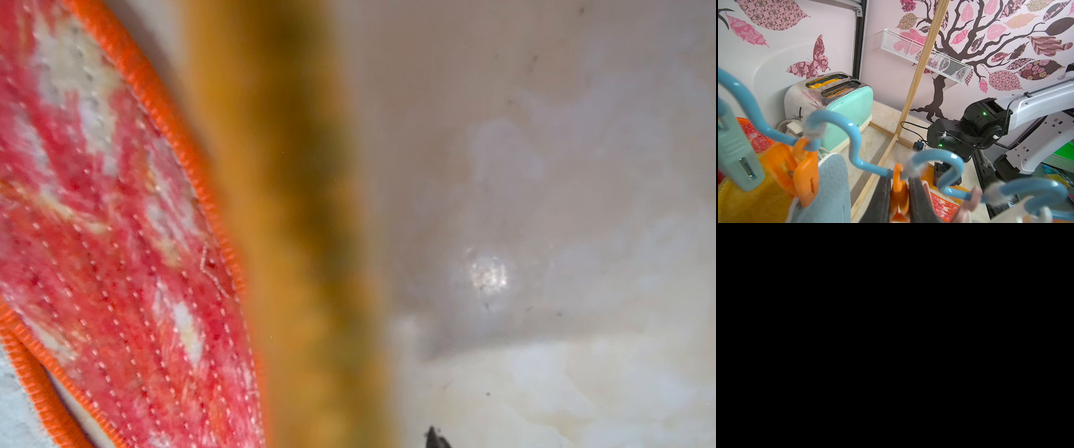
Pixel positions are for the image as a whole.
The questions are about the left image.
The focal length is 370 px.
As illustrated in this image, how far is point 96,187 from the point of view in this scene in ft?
0.30

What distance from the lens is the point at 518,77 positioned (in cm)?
8.3

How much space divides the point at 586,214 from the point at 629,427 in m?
0.07

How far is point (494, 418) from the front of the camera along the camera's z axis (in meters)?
0.12

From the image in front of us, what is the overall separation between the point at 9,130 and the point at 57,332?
0.05 m

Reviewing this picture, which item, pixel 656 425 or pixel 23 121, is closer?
pixel 23 121

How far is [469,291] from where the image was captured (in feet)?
0.33

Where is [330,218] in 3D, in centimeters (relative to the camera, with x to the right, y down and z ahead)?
(-0.7, -0.1, 9.4)

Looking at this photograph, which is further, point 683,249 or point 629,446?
point 629,446

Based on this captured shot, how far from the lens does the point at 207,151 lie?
0.09 meters

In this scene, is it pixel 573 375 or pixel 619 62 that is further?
pixel 573 375

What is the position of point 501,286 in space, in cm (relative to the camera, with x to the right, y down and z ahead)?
(4.0, 1.7, 10.0)

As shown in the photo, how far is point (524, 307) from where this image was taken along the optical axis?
102 mm

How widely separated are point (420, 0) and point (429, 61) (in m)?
0.01

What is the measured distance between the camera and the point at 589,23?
0.260ft

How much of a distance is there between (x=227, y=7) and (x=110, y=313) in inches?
3.24

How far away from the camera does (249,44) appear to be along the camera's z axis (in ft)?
0.28

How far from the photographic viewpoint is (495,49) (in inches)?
3.23

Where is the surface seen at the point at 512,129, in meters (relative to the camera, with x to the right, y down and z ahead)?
(0.036, -0.020, 0.087)

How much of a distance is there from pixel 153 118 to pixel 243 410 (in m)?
0.08

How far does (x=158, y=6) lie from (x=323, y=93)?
3.9cm
